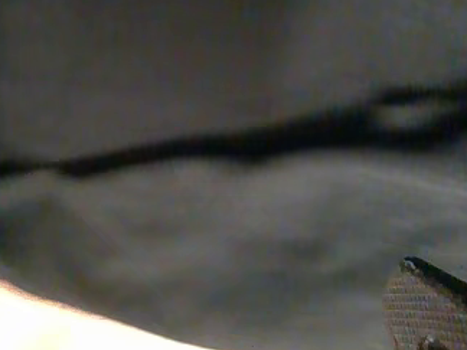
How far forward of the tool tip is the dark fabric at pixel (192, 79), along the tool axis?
The dark fabric at pixel (192, 79): 0.136 m.
